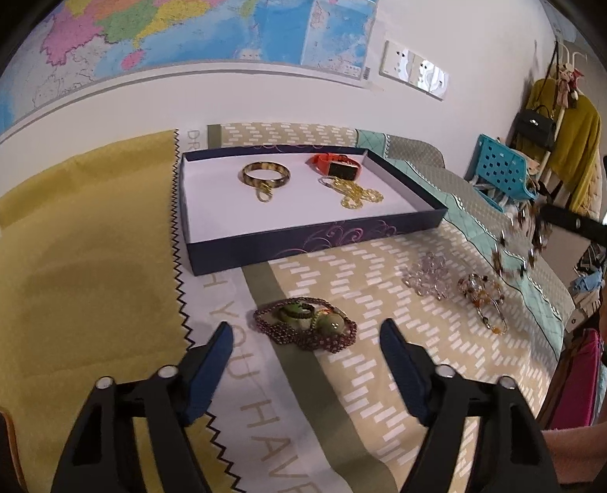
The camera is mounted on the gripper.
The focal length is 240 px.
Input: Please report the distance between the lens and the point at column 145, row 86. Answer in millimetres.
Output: 240 mm.
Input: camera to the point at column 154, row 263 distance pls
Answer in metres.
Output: 0.167 m.
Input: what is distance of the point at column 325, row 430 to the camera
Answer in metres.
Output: 0.100 m.
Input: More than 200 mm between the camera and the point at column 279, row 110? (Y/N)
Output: Y.
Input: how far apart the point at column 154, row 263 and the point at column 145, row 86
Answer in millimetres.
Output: 293 mm.
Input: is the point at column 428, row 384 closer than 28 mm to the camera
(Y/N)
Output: N.
